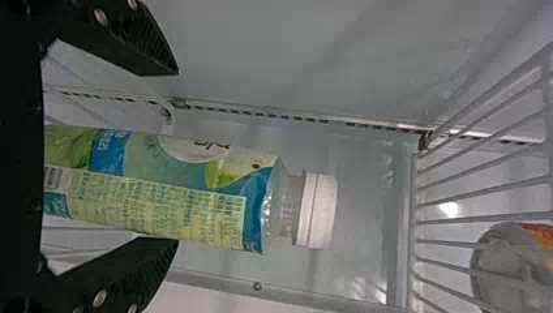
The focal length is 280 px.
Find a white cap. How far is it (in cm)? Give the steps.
Pixel: (317, 210)
Edges: (312, 246), (322, 175)
Size in the image = √((322 - 312)² + (246 - 175)²) = 72 px
Physical size ≈ 3.7 cm
Depth = focal length · physical size / size in the image = 280 · 3.7 / 72 = 14.4 cm
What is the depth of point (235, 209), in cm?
13.6
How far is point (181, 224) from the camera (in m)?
0.141
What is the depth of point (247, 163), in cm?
14.5
